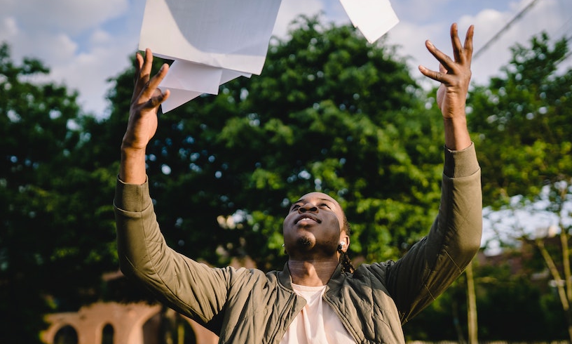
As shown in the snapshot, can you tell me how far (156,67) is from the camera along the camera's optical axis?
1601 cm

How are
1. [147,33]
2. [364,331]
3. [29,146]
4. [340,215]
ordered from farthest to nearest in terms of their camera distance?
[29,146], [340,215], [364,331], [147,33]

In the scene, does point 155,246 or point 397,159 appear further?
point 397,159

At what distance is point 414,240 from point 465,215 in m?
12.1

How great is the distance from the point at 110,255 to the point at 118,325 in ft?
50.6

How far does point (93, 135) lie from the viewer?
18.9 metres

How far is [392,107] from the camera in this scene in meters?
14.7

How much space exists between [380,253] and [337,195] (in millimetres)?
2069

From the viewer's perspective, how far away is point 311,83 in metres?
14.6

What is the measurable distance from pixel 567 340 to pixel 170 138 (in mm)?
22690

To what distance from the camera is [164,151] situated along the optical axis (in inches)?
706

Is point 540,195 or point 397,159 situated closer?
point 397,159

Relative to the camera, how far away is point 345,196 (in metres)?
13.8

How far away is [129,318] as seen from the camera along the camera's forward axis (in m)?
29.2

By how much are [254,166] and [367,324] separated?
1316 centimetres

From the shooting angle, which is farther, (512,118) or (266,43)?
(512,118)

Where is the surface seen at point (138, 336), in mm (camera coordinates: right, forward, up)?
(-9860, 30190, -10996)

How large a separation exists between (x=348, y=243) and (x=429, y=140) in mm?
11698

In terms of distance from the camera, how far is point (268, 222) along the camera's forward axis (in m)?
13.1

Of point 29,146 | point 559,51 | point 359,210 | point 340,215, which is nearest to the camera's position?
point 340,215

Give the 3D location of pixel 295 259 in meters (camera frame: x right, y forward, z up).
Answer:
(0.05, 2.54, -0.49)

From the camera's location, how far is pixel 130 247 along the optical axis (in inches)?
74.0

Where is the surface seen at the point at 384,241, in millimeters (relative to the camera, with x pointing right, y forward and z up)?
(2741, 12515, -1941)
